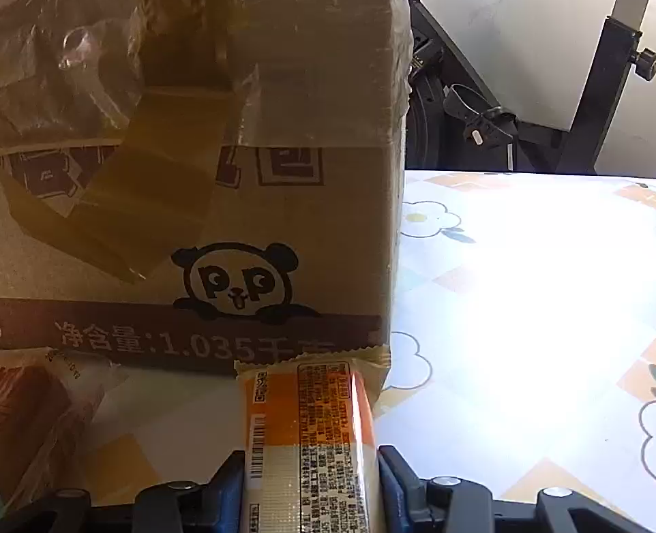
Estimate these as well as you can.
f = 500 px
For this image, determine the depth of the long orange snack pack at (x=315, y=468). Answer in centimeters. approx. 11.0 centimeters
How far is the exercise bike at (x=601, y=84) from me, looking through this camera (centimeters)? approx. 74.5 centimeters
From the camera, how far is the spot at (x=225, y=281) (centimeters)? approx. 18.1 centimeters
Measure how far the spot at (x=486, y=292) and the spot at (x=347, y=485) are from each other. Answer in centimeters. approx. 17.1 centimeters
